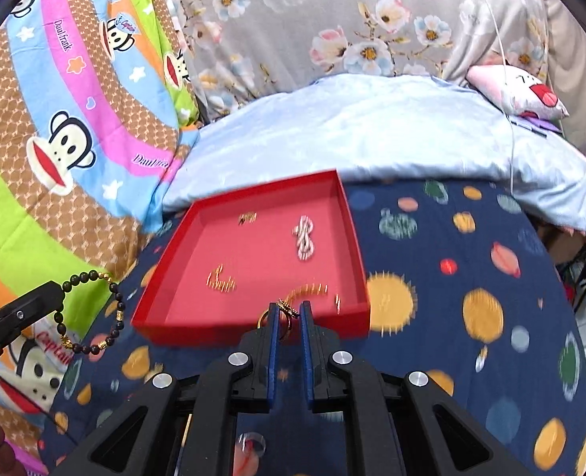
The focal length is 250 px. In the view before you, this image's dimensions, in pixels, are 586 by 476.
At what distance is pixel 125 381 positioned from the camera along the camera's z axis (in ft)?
0.672

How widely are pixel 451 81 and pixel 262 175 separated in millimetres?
1013

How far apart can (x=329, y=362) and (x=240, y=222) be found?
13.14 inches

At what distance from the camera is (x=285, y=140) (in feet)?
1.784

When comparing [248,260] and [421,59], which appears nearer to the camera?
[248,260]

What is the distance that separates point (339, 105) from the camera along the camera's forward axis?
0.716 metres

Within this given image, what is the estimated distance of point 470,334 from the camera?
0.549 feet

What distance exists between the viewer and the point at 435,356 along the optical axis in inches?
6.52

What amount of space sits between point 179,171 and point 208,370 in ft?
1.978

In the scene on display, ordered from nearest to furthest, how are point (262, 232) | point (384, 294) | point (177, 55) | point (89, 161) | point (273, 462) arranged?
point (273, 462) < point (384, 294) < point (262, 232) < point (89, 161) < point (177, 55)

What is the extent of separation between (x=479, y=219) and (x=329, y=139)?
335mm

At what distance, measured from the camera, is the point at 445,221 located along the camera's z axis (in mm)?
283

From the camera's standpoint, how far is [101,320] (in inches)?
11.66

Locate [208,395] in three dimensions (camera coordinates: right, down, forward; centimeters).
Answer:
(-2.5, 4.5, 5.8)

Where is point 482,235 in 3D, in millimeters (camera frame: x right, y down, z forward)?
(242, -6, 248)

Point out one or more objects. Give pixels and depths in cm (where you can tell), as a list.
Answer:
- red tray (352, 238): 24.2 cm
- pale blue quilt (368, 134): 47.0 cm
- striped knot (303, 238): 30.5 cm
- dark bead bracelet (90, 313)
- gold ring (287, 308)

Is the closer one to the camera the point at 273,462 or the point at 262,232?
the point at 273,462

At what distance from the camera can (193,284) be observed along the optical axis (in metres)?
0.306
